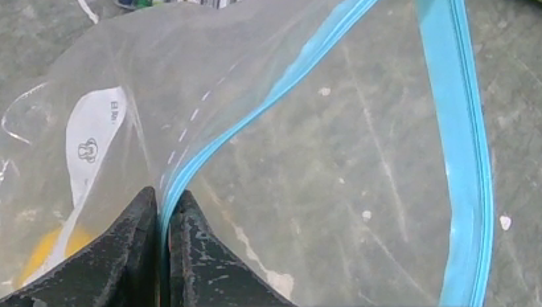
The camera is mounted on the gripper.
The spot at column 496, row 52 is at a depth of 49.2 cm.
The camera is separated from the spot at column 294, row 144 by 40.9 cm.
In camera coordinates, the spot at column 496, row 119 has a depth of 46.9 cm.
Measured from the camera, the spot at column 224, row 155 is 39.1 cm away.
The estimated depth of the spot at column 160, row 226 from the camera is 12.1 cm.
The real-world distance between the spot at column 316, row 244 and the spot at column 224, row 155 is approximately 8.5 cm.
